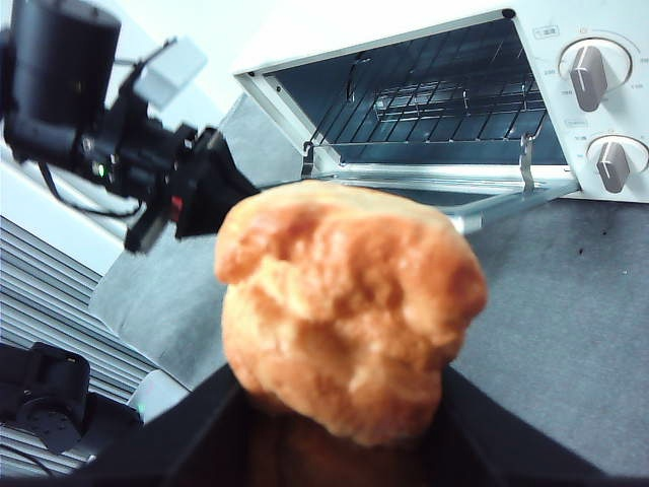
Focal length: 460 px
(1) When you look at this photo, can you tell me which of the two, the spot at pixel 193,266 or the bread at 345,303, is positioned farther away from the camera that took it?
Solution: spot at pixel 193,266
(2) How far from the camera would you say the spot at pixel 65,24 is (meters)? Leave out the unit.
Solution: 0.283
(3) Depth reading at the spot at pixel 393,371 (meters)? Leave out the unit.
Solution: 0.076
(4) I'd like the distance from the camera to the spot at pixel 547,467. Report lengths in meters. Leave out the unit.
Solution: 0.067
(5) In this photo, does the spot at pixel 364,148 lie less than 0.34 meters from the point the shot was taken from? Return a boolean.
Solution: false
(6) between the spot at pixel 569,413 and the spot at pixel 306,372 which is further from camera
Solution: spot at pixel 569,413
